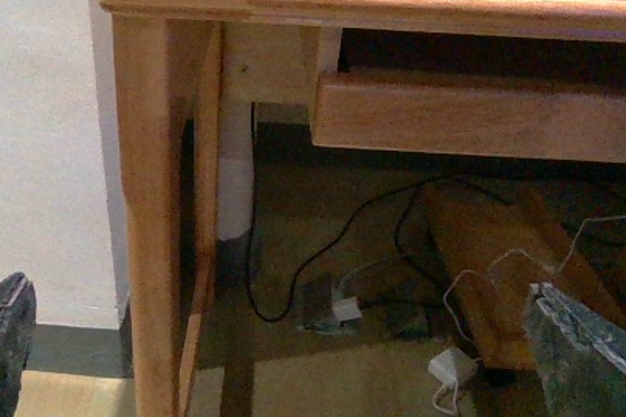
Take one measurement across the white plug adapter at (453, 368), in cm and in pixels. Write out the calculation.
Real span ≈ 6.1 cm
Opposite edges: (438, 353), (466, 381)
Span in pixels = √((466 − 438)² + (381 − 353)²) = 40 px
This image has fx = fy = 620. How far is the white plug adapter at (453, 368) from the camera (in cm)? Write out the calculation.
Depth = focal length × real span ÷ span in pixels = 620 × 6.1 ÷ 40 = 94.5 cm
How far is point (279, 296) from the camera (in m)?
1.161
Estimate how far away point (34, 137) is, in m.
0.776
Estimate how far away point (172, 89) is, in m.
0.428
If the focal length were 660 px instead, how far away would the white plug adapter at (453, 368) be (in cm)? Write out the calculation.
Depth = focal length × real span ÷ span in pixels = 660 × 6.1 ÷ 40 = 100.6 cm
